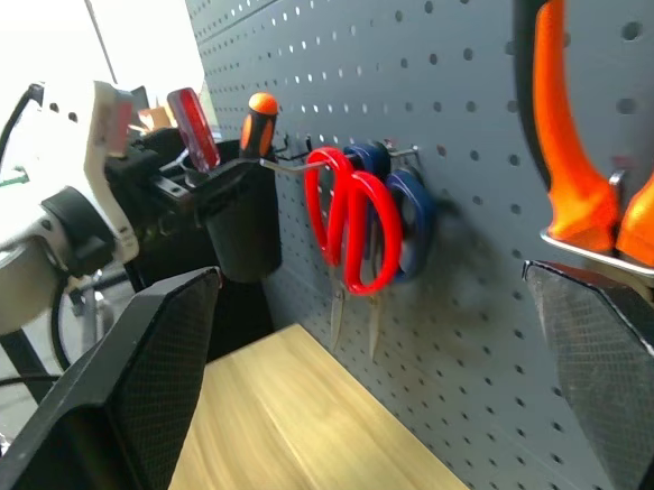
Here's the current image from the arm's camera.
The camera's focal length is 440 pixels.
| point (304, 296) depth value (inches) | 22 |
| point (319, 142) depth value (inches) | 14 |
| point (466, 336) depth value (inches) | 11 |
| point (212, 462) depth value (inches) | 17 |
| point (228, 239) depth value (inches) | 15 |
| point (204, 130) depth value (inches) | 13 |
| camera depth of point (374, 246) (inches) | 10 |
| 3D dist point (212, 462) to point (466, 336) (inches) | 12 |
